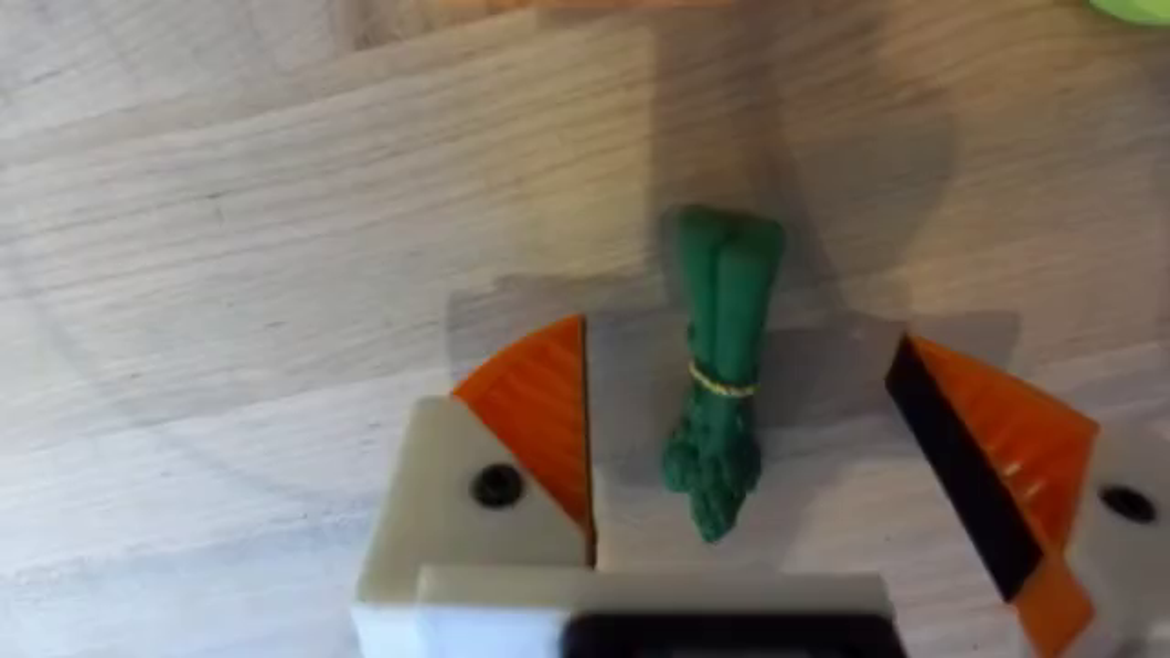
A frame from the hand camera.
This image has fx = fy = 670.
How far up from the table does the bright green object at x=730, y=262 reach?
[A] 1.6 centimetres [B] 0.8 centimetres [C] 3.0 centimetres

C

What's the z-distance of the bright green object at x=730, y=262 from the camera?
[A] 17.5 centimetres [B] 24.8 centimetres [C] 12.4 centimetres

A

